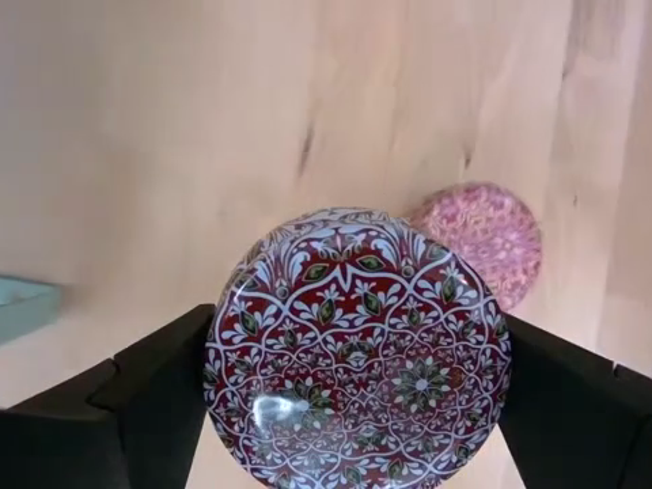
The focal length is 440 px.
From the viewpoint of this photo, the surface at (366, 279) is 8.7 centimeters away.
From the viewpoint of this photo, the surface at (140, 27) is 21.3 centimeters away.
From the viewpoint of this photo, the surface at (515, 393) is 8.8 centimeters away.
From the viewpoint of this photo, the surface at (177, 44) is 21.7 centimeters away.
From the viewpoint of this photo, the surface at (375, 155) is 24.0 centimeters away.
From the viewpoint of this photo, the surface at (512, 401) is 8.9 centimeters away.
